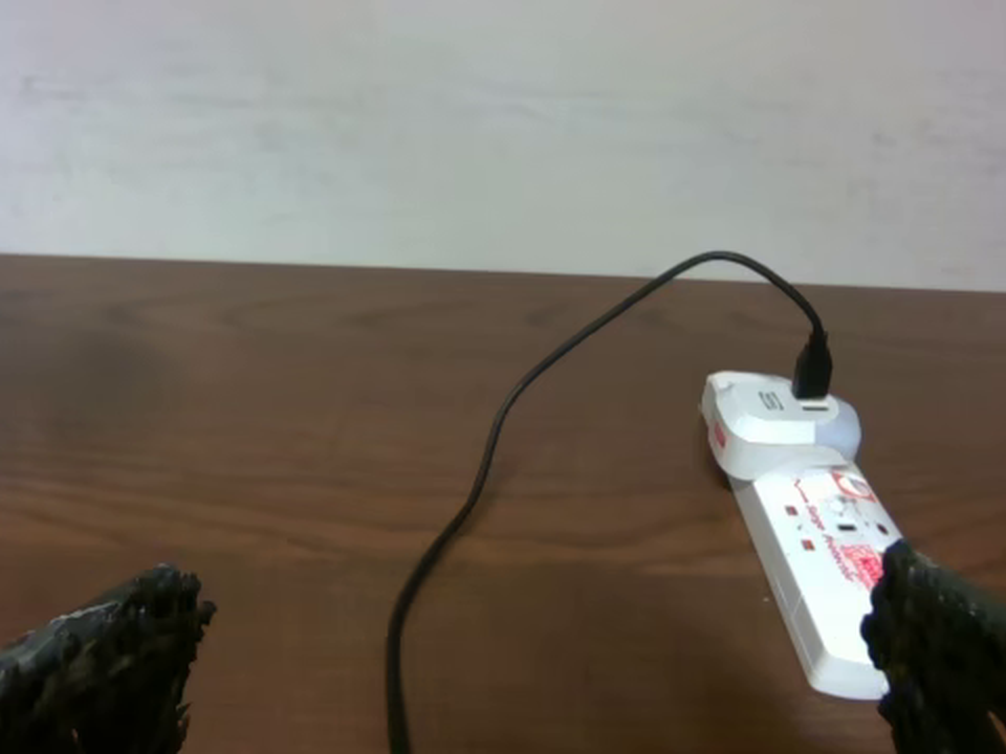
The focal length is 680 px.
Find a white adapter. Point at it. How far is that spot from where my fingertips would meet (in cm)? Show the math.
Where the fingertips would meet: at (514, 623), depth ≈ 9.5 cm
White adapter: at (784, 440), depth ≈ 32.9 cm
Ahead = object depth − fingertip depth = 32.9 − 9.5 = 23.4 cm
Right of the fingertips ≈ 13.1 cm
Down from the fingertips ≈ -0.2 cm
Straight-line distance = √(ahead² + right² + down²) = √(23.4² + 13.1² + (-0.2)²) = 26.8 cm
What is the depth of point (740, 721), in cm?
25.4
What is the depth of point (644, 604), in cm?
30.2
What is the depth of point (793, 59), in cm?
52.8
